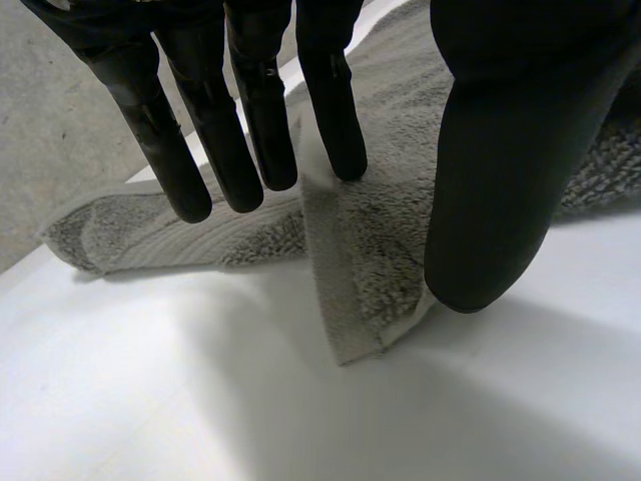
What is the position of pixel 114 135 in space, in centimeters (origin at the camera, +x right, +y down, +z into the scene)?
(-31.8, -16.6, 60.1)

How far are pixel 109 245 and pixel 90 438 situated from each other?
14.0 cm

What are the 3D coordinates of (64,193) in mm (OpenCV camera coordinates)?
(-380, -74, 577)

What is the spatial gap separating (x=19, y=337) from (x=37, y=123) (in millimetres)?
378

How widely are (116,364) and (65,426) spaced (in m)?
0.033

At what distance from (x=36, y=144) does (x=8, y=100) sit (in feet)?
0.200

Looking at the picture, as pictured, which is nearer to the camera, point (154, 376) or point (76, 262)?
point (154, 376)

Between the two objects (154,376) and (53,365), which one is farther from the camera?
(53,365)

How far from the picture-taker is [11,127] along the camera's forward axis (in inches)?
20.78

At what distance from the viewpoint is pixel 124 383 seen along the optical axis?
7.38 inches

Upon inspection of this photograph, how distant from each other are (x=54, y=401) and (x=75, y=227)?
12.8cm

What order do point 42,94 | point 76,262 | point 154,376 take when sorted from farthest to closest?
point 42,94 > point 76,262 > point 154,376

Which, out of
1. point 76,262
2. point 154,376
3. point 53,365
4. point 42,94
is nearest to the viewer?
point 154,376

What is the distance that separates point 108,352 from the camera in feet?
0.704

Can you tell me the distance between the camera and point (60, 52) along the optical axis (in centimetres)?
54.3

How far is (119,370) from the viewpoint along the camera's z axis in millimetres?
197

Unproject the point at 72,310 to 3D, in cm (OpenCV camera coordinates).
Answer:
(-18.2, 4.8, 28.5)

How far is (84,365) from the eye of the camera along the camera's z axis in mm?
217

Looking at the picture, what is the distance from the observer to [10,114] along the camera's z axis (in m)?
0.525

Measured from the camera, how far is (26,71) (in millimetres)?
526

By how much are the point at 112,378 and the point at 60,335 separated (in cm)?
9.9

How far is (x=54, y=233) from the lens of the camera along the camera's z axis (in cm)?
28.7
